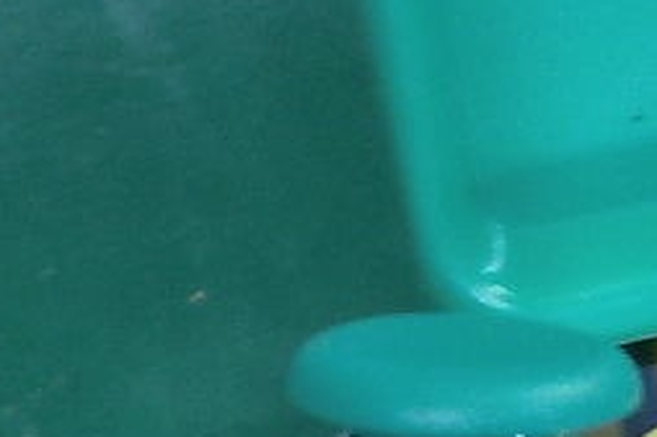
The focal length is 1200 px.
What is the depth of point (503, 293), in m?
0.221
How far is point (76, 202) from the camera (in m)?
0.164
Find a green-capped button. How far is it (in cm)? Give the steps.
Position in the image: (446, 394)
Endpoints: (293, 398), (637, 398)
Size in pixels = 637 - 293 = 344 px
Real size ~ 3.9 cm
Distance from the camera = focal length * real size / size in pixels = 1200 * 3.9 / 344 = 13.6 cm
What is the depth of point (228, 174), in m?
0.165
